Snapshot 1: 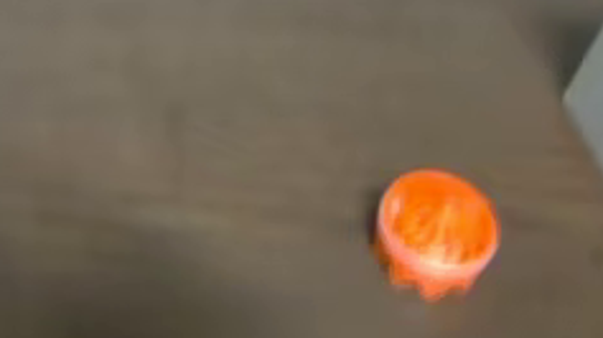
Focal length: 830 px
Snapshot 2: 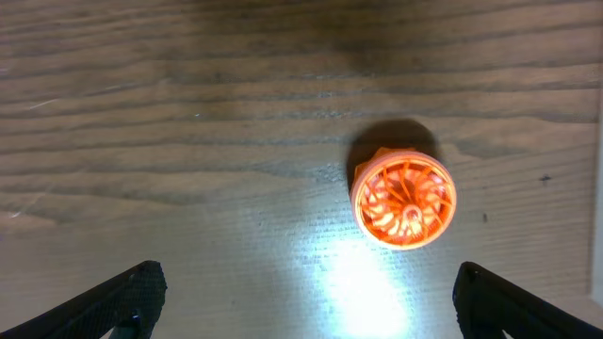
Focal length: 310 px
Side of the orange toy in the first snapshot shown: right.
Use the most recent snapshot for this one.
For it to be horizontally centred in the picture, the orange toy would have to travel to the left.
